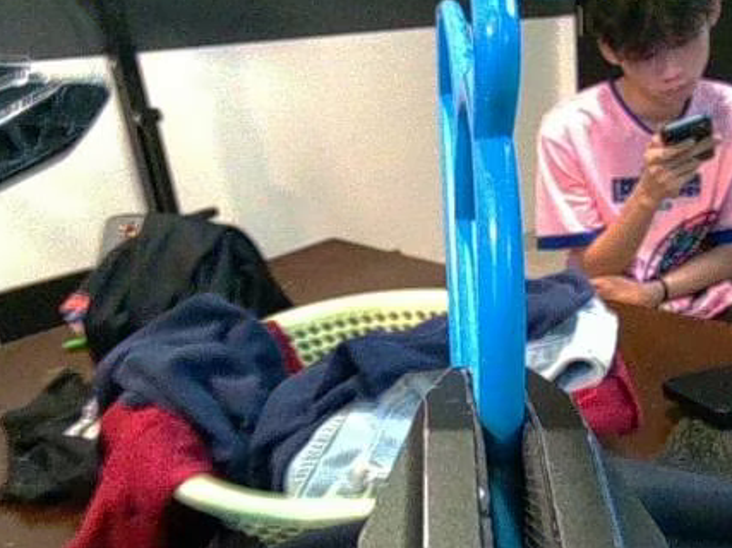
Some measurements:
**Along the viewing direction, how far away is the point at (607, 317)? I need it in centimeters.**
about 39.2 centimeters

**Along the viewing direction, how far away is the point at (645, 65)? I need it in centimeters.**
about 109.1 centimeters

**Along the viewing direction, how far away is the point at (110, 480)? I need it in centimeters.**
about 40.3 centimeters

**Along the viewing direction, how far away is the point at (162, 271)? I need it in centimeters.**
about 61.9 centimeters

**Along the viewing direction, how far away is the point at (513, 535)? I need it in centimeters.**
about 8.3 centimeters

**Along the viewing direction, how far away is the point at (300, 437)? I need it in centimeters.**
about 38.0 centimeters

